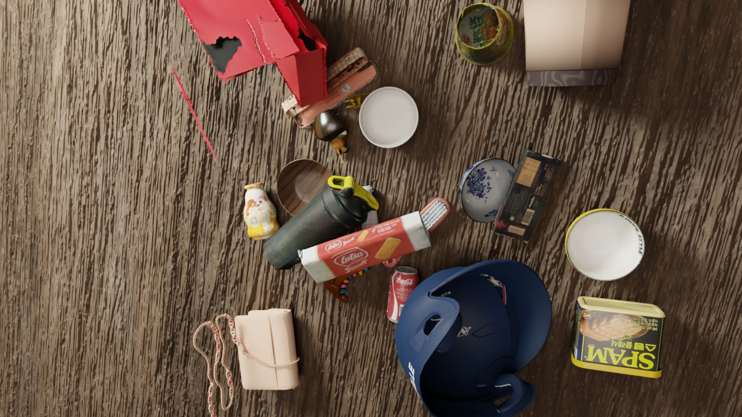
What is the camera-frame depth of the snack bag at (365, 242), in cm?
93.5
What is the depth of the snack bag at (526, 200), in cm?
90.5
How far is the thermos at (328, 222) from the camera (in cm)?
96.2
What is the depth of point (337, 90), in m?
0.94
